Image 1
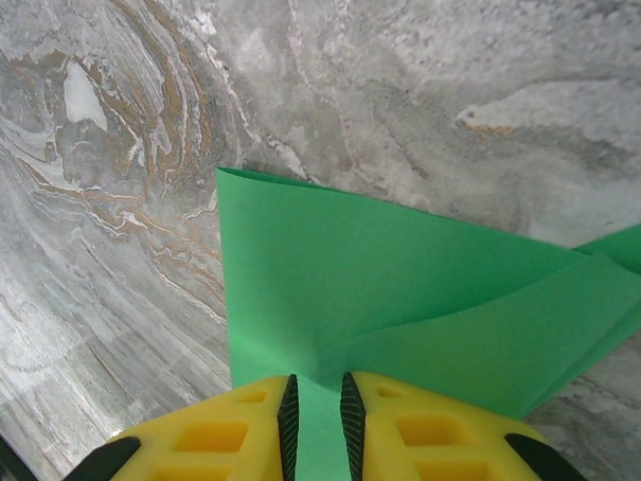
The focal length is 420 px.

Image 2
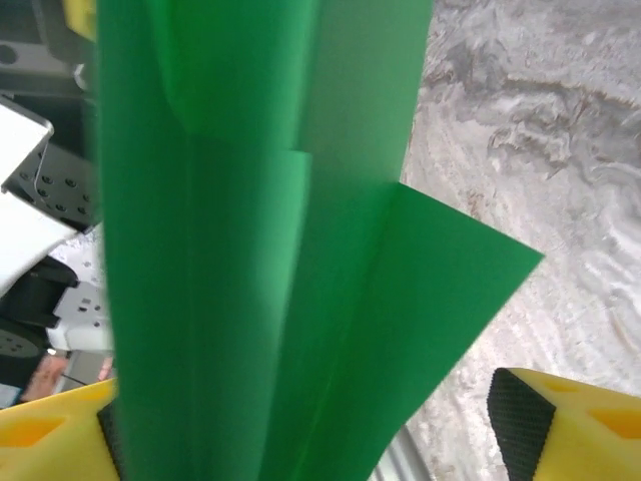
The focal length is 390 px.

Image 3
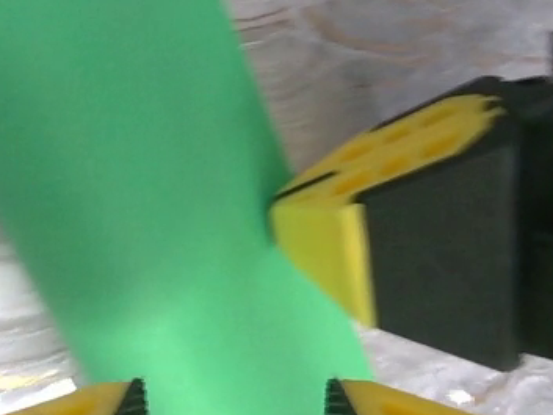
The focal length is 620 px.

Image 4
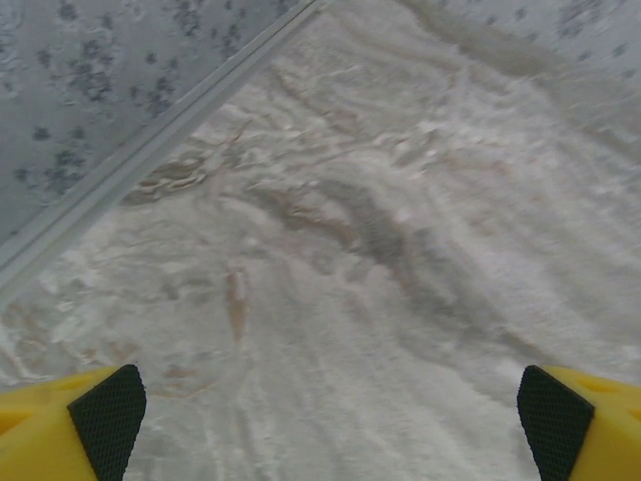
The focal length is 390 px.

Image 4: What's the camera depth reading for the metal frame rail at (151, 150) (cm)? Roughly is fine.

The camera is 32 cm from the metal frame rail at (151, 150).

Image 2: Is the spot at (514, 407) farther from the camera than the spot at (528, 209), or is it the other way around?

Farther: the spot at (528, 209)

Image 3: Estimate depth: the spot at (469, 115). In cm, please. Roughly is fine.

It's roughly 15 cm from the lens.

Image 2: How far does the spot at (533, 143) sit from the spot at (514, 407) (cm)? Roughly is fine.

Best guess: 31 cm.

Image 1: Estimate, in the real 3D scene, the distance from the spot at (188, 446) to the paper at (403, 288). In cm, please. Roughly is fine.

My estimate is 5 cm.

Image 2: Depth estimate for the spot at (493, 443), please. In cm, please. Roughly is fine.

27 cm from the camera.

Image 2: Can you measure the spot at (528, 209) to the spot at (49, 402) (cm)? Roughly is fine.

About 33 cm.

